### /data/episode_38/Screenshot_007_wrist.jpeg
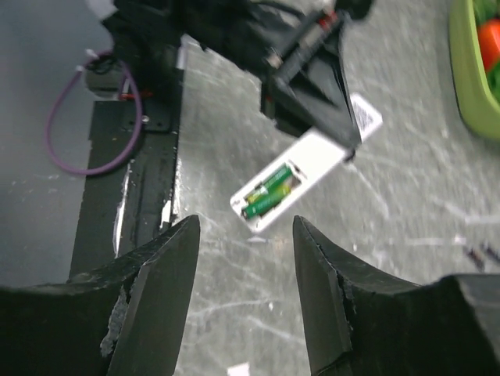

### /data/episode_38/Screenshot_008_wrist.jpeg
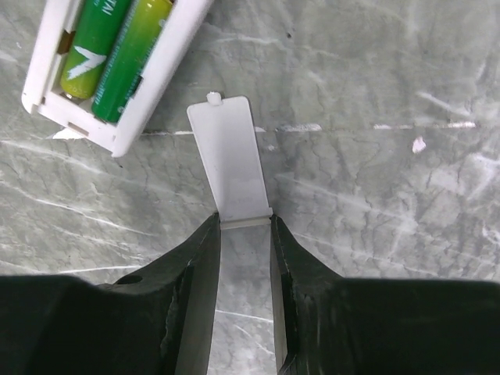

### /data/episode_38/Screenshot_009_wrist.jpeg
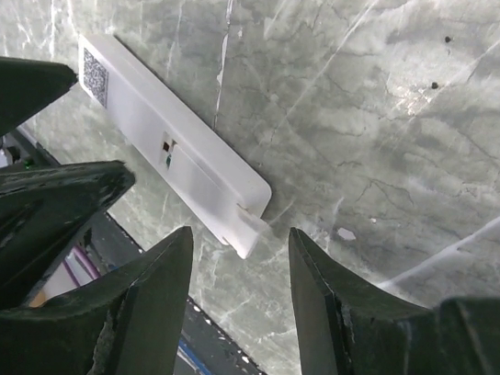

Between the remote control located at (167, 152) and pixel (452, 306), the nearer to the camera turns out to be pixel (452, 306).
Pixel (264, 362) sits 0.23 metres from the camera.
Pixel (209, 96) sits 0.18 metres from the camera.
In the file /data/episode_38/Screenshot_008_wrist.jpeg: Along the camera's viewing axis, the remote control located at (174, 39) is 0.09 metres out.
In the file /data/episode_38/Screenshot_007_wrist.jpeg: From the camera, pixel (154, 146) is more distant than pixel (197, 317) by 0.07 metres.
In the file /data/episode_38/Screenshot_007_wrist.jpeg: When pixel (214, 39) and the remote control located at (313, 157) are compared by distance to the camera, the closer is the remote control located at (313, 157).
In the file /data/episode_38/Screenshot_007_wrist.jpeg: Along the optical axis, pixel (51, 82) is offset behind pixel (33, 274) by 0.09 metres.
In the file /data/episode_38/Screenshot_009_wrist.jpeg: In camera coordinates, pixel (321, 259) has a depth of 0.10 metres.
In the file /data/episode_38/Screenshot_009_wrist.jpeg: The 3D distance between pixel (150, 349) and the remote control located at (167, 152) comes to 0.11 metres.
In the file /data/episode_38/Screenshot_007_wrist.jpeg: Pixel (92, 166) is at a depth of 0.43 metres.
